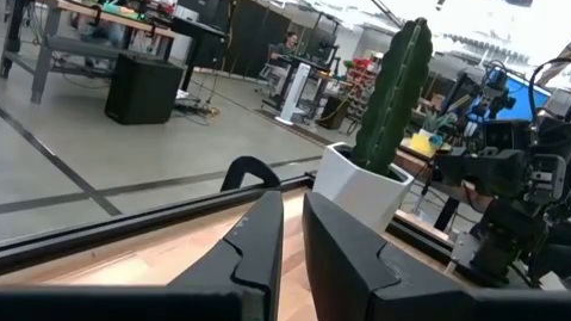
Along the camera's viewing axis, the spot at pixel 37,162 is 209.4 cm out.
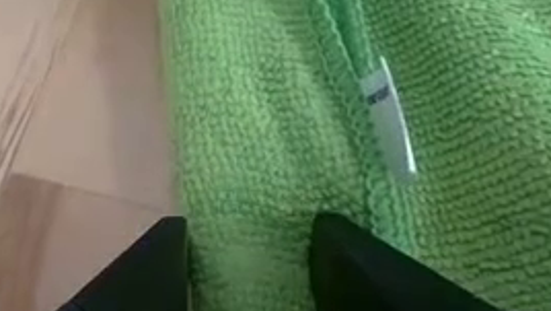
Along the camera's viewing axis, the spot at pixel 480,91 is 12.2 cm out.
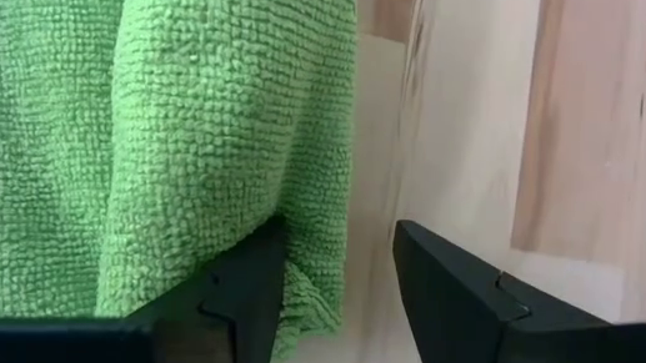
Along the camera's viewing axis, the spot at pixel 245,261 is 7.8 cm out.
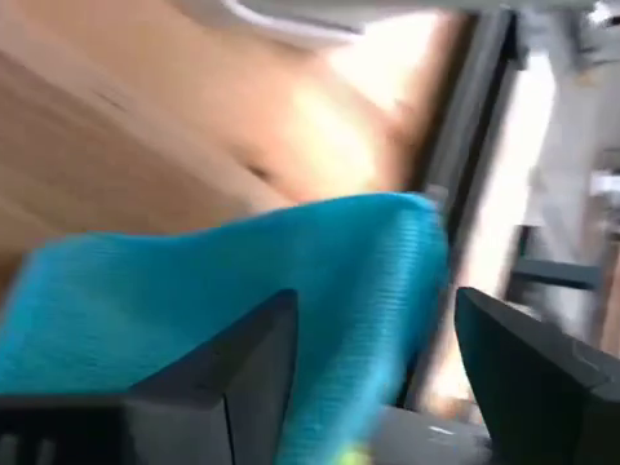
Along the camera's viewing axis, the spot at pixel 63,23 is 12.1 cm out.
